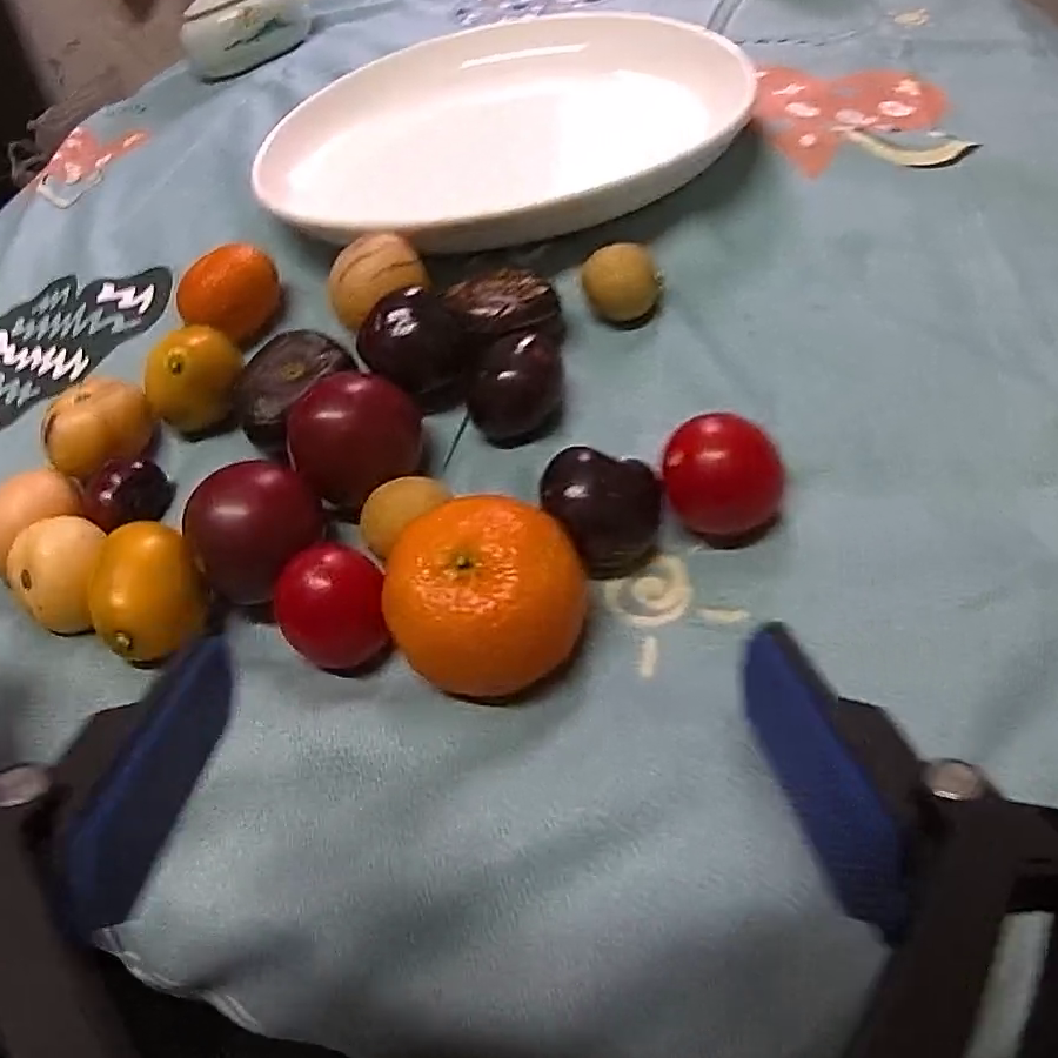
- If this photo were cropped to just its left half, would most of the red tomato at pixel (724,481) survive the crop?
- no
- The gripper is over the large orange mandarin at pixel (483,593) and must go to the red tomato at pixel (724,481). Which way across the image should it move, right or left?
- right
